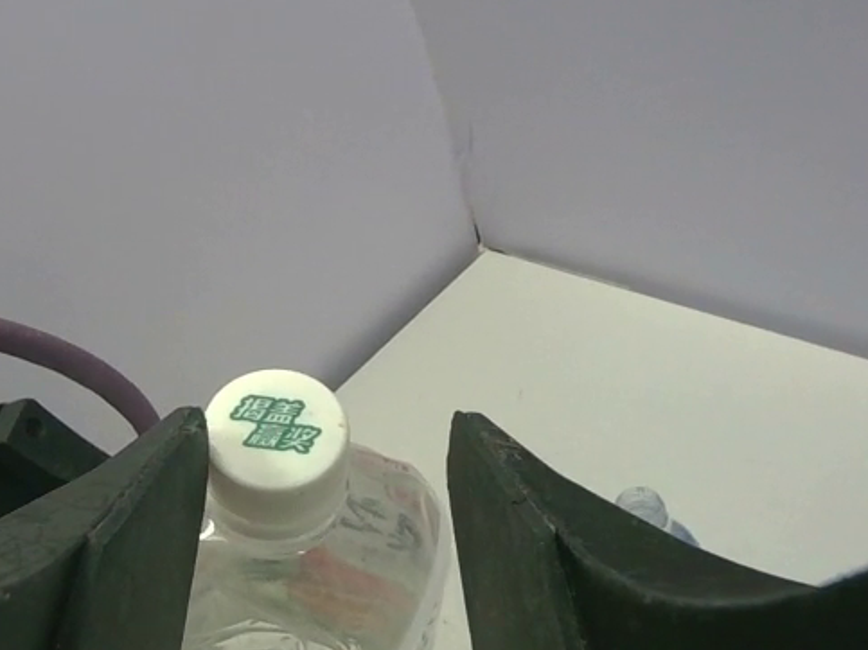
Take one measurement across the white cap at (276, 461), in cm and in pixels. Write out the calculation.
True span ≈ 3.4 cm
Opposite edges: (276, 370), (276, 537)
Span in the image = 537 - 370 = 167 px
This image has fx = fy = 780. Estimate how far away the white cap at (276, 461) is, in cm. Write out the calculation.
Depth = focal length × true span / span in the image = 780 × 3.4 / 167 = 15.9 cm
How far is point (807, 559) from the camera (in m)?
0.591
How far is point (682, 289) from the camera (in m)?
0.825
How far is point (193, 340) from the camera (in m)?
0.766
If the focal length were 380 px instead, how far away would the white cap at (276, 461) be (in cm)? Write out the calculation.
Depth = focal length × true span / span in the image = 380 × 3.4 / 167 = 7.7 cm
